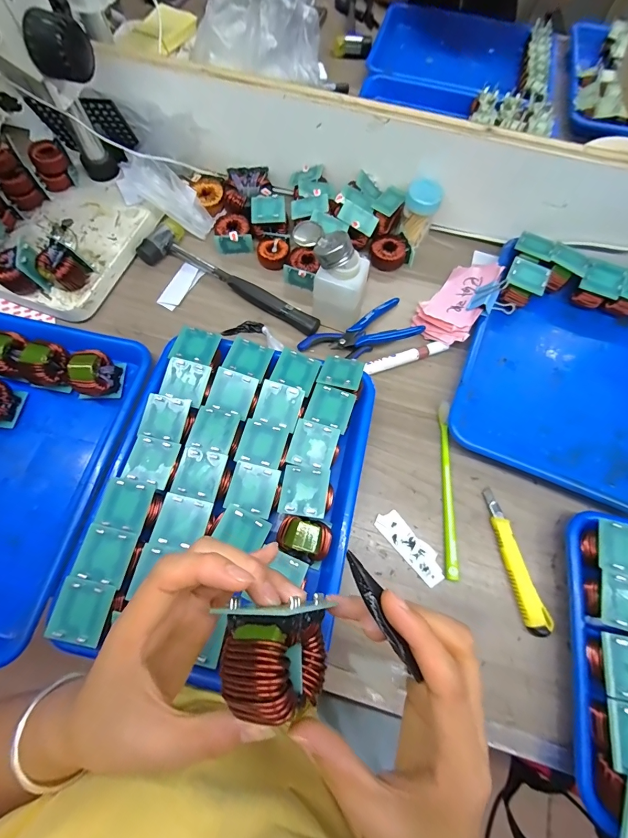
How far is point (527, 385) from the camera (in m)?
0.415
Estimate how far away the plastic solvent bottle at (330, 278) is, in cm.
41.6
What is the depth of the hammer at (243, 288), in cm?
47.4
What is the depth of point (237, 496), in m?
0.335
